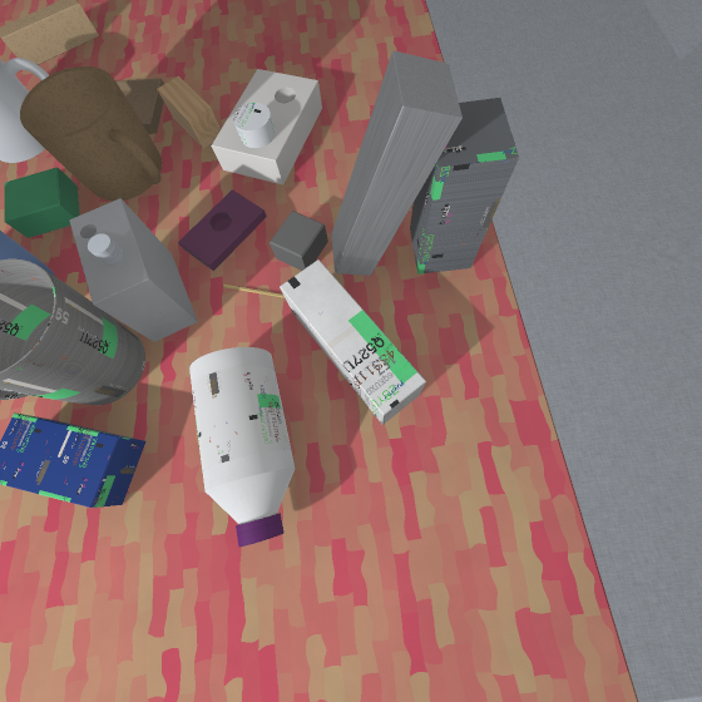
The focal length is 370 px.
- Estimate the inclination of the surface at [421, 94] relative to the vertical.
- 71°
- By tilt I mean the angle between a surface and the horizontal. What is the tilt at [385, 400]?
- 0°
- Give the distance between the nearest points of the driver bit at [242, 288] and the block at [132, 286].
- 3.4cm
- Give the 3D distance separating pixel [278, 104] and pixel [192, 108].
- 9.0cm
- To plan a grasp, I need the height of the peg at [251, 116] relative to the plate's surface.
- 2.0cm
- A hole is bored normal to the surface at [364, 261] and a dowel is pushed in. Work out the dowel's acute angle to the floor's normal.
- 90°
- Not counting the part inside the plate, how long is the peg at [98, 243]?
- 1.6cm
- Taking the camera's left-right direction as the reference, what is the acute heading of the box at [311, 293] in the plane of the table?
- 52°
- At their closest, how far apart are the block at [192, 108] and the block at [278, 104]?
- 2.2cm
